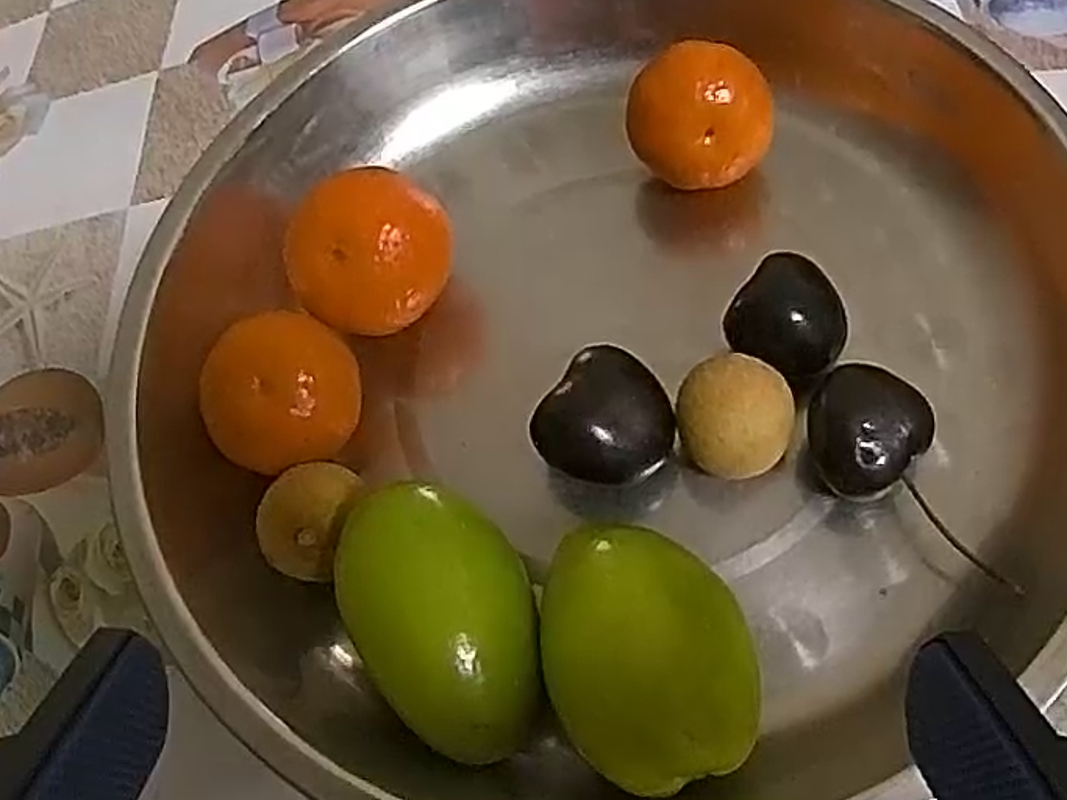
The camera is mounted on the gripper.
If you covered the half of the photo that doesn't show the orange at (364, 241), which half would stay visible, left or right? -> left
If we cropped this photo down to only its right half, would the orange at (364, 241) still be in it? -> no
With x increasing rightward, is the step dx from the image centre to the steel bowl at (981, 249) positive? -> yes
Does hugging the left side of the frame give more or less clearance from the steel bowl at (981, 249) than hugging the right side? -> more
